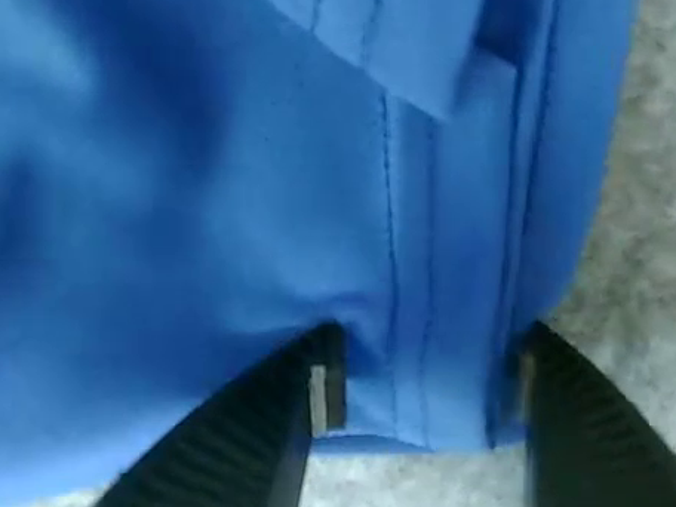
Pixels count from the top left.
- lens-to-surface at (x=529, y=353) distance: 11 cm
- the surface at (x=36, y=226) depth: 11 cm
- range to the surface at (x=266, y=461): 10 cm
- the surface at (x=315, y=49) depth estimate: 10 cm
